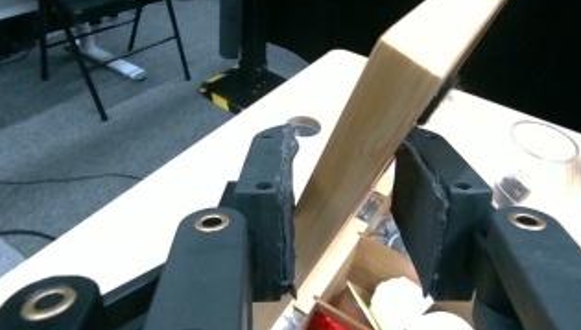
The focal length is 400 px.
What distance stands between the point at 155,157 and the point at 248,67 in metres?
0.506

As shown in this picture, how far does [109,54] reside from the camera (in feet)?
5.942

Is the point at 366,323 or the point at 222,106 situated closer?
the point at 366,323

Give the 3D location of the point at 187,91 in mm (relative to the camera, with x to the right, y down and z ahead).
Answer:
(-441, -317, 1751)

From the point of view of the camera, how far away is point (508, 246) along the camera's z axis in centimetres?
6.6

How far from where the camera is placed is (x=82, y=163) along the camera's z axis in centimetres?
137.2

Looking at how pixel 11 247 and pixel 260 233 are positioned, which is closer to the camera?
pixel 260 233

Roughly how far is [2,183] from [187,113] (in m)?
0.645

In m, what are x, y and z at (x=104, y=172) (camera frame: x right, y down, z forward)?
(-0.608, 0.025, 1.345)

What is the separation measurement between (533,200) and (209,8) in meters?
2.377

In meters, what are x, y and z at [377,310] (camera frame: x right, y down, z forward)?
(0.063, 0.106, 0.285)

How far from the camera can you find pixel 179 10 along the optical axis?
242.1 centimetres

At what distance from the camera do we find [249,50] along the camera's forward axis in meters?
1.553

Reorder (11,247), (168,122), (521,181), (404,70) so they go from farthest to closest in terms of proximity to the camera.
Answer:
(168,122) > (11,247) > (521,181) > (404,70)

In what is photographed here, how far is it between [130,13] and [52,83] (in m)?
0.691

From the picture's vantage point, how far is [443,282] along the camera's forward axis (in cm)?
8.4

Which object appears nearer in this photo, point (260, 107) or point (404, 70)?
point (404, 70)

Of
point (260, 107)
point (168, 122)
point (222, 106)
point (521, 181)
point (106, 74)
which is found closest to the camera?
point (521, 181)

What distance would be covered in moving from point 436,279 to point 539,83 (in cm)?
95.1

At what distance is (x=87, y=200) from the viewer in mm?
1253

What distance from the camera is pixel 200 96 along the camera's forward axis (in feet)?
5.667

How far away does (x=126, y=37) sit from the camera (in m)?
2.020

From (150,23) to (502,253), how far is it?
2413 millimetres
